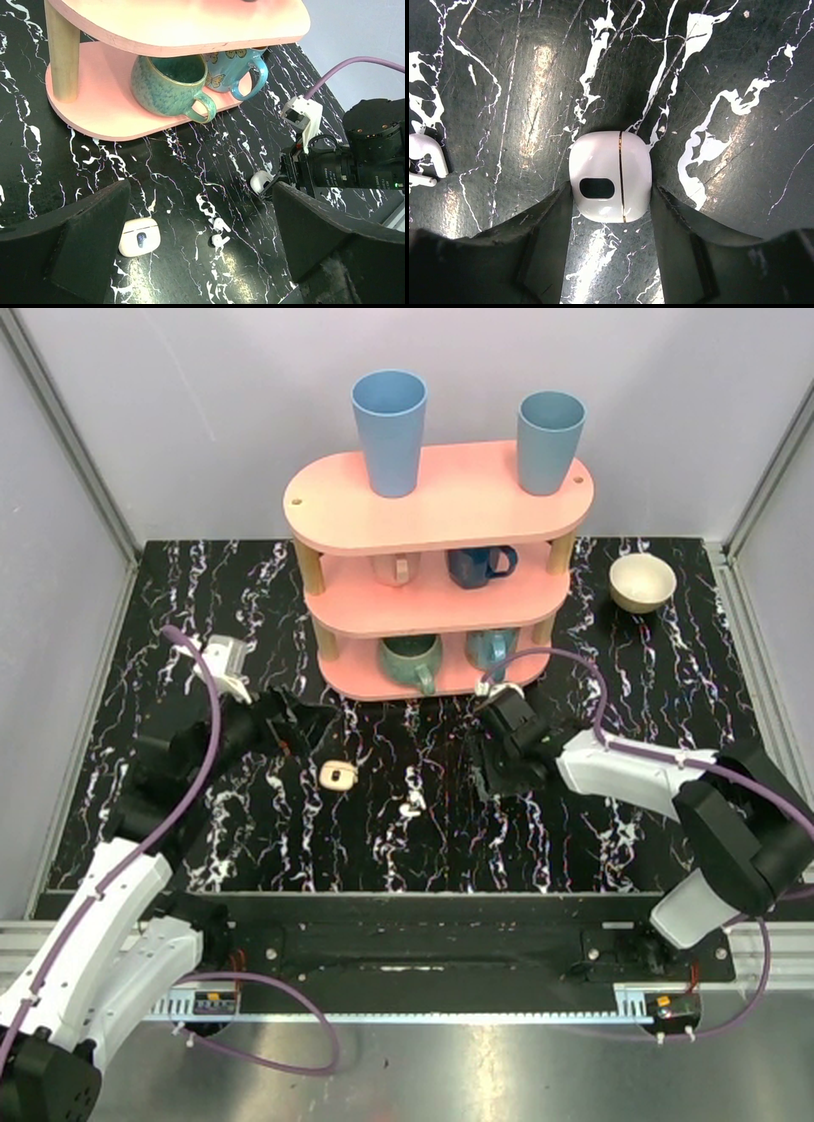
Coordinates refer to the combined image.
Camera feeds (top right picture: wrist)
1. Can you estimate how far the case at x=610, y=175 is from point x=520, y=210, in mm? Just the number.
80
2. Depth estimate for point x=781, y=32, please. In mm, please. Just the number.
118
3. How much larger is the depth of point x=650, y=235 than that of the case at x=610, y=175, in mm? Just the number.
38
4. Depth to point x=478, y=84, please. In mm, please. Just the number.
141
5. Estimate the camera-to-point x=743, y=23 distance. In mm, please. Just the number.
118
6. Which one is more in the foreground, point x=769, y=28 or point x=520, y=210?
point x=769, y=28
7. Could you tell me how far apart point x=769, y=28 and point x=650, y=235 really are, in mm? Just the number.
135
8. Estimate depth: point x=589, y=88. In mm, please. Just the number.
136
